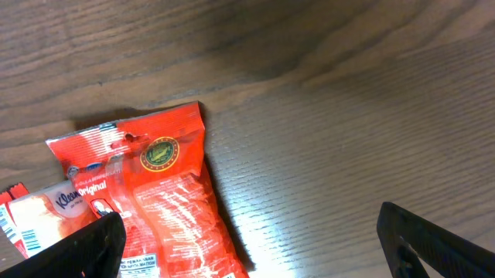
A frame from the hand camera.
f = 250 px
Is the printed barcode seen at <29, 239> on the right-hand or left-hand side of the red bag seen at <131, 159> in this picture? left
With a forward move of 3 inches, do the fingertips end up beyond where they'd be level with the printed barcode seen at <29, 239>? Reply YES or NO. YES
is the printed barcode seen at <29, 239> down or up from the red bag seen at <131, 159> in the photo? one word answer down
